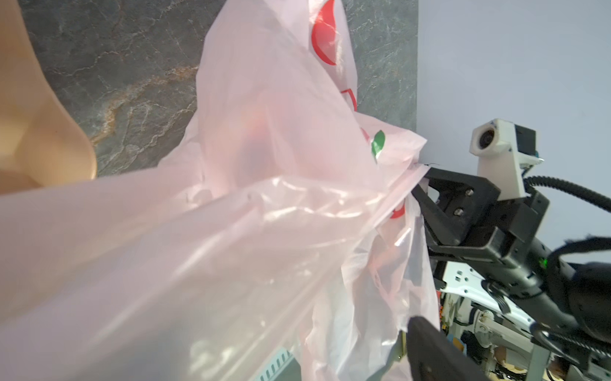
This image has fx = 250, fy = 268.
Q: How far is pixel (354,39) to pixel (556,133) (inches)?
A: About 17.2 inches
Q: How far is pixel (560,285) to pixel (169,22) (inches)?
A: About 16.0 inches
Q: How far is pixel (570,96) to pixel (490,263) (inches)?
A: About 18.6 inches
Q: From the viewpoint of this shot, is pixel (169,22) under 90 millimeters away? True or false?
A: False
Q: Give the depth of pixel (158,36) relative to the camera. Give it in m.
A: About 0.216 meters
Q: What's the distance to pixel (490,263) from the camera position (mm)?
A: About 213 millimeters
